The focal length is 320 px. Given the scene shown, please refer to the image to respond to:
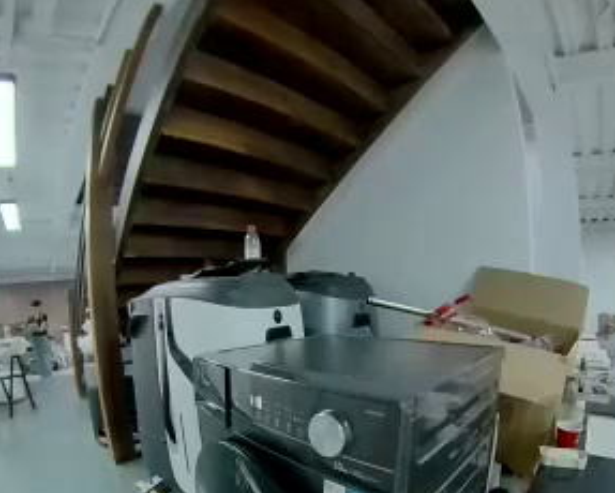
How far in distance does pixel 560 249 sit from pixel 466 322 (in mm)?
1228

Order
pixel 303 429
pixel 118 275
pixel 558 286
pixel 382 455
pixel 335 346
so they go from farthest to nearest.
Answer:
pixel 118 275
pixel 558 286
pixel 335 346
pixel 303 429
pixel 382 455

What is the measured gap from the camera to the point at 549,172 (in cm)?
180.5

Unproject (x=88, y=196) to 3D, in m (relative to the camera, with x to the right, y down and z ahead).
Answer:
(-1.278, -0.361, 1.772)

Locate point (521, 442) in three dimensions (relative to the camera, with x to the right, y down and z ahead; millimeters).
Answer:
(736, 608, 830)

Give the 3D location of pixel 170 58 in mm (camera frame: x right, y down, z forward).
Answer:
(-531, -777, 1244)

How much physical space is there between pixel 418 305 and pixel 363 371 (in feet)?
4.713

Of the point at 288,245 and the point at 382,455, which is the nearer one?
the point at 382,455

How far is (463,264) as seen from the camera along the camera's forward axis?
170.3 cm

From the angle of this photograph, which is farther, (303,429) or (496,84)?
(496,84)

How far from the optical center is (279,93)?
1.633 m

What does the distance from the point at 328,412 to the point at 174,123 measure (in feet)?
4.793

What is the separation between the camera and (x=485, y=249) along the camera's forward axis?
5.380 ft

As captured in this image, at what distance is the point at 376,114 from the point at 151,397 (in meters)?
1.918

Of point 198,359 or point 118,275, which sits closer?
point 198,359

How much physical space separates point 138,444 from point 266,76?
7.555 feet

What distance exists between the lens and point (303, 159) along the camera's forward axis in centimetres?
201.7

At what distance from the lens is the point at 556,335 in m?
1.176

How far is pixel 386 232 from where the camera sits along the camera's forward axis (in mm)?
2015

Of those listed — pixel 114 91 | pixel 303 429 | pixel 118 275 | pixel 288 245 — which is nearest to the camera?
pixel 303 429

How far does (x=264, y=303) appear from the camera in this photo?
1.120 m

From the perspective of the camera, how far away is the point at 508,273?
4.963ft

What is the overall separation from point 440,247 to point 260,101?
1.199 m
